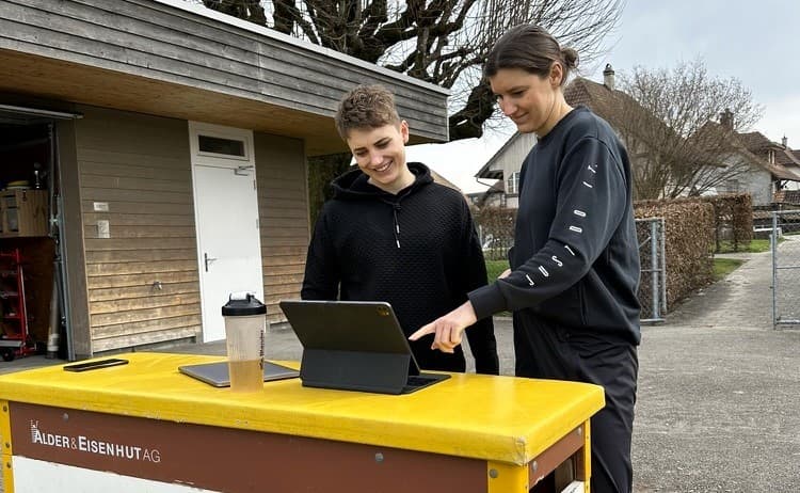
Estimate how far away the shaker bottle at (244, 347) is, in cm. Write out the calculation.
Endpoints: (244, 293), (244, 390)
Real size ≈ 24.6 cm
Size in pixels = 390 - 293 = 97 px
Focal length ≈ 670 px
Depth = focal length × real size / size in pixels = 670 × 24.6 / 97 = 169.9 cm
